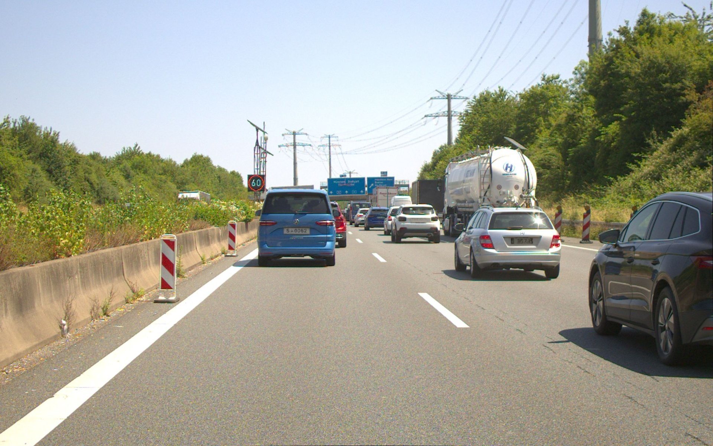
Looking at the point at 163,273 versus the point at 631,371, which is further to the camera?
the point at 163,273

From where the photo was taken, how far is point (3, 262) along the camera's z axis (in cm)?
1231

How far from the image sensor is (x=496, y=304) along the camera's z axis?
19.0 m

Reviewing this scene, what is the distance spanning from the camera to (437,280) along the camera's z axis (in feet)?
82.4

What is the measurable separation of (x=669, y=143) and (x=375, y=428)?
218 feet

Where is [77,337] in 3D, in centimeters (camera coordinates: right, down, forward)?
(-307, 130, 1410)

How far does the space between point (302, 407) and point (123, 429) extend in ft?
4.80

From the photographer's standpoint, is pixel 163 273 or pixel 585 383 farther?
pixel 163 273

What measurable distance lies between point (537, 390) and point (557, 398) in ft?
1.27

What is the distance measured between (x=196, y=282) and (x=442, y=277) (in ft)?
16.8

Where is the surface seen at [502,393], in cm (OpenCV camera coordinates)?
(119, 139, 1021)

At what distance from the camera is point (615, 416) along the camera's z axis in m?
9.00

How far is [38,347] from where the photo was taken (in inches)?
489

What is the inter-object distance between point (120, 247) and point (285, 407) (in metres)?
10.8

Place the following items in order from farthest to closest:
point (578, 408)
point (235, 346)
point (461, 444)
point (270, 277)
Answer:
point (270, 277), point (235, 346), point (578, 408), point (461, 444)

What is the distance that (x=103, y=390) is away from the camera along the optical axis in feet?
33.7

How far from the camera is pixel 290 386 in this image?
10550 millimetres

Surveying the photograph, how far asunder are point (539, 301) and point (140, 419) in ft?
38.8

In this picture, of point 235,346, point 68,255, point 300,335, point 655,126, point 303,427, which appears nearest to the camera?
point 303,427

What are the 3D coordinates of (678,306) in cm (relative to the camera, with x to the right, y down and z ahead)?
(293, 78, 1149)

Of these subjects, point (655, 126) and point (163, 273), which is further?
point (655, 126)

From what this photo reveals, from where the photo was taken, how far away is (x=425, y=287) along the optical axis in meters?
22.7

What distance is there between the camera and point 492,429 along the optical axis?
8625 mm
